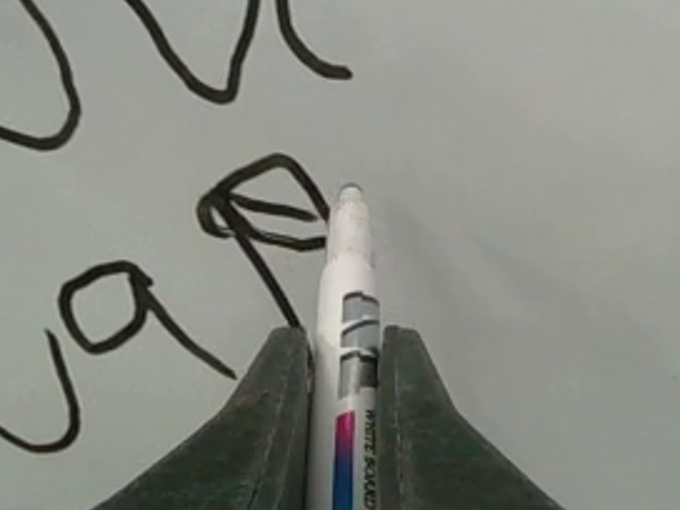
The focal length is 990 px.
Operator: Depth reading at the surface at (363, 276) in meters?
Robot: 0.161 m
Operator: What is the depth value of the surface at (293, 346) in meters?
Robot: 0.141 m
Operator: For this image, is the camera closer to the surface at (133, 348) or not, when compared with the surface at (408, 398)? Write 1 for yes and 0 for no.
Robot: 0
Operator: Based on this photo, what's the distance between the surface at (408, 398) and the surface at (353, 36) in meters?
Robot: 0.111 m
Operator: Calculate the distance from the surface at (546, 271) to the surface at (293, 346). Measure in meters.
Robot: 0.104 m
